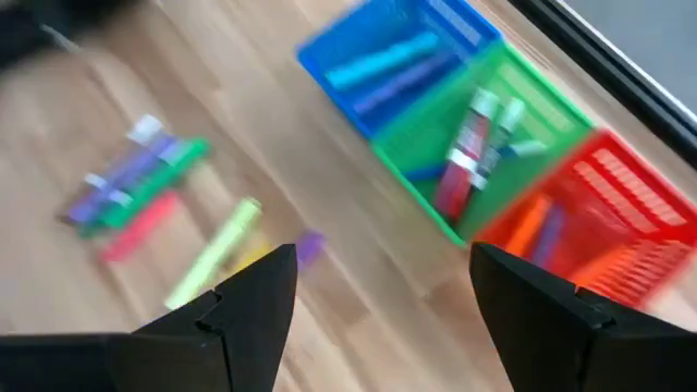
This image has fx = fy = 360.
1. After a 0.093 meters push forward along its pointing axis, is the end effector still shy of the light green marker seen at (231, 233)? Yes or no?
Yes.
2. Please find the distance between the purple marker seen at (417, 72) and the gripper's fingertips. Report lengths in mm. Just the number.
293
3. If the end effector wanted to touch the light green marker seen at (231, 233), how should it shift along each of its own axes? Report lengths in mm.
left by 126; down by 91; forward by 201
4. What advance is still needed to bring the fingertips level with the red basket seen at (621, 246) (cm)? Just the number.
18.2
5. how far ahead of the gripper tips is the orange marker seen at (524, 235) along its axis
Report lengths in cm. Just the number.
18.4
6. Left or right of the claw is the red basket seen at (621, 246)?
right
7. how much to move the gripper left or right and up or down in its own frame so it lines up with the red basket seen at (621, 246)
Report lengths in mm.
right by 226; down by 95
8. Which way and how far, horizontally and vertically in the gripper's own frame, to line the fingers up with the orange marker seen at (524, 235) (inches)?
right by 5.4; down by 3.3
